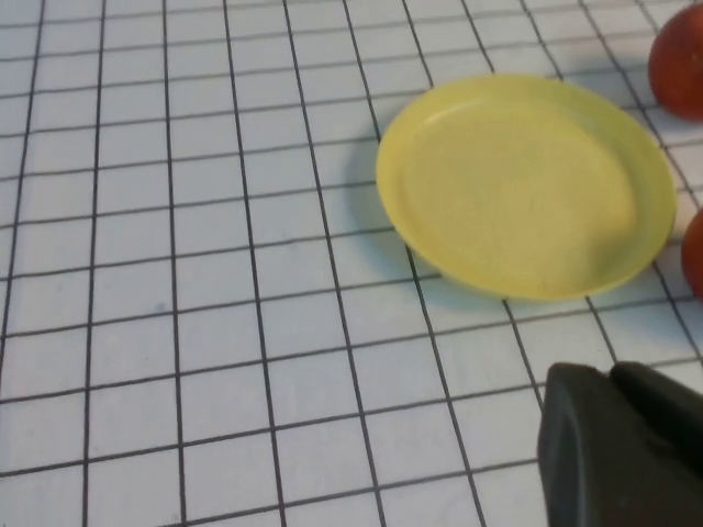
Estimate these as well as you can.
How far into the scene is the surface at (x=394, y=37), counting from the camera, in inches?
20.8

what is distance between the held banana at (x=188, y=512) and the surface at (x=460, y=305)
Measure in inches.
can't see any held banana

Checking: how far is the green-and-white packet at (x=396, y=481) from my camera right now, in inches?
not visible

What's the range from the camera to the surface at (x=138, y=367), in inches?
14.7

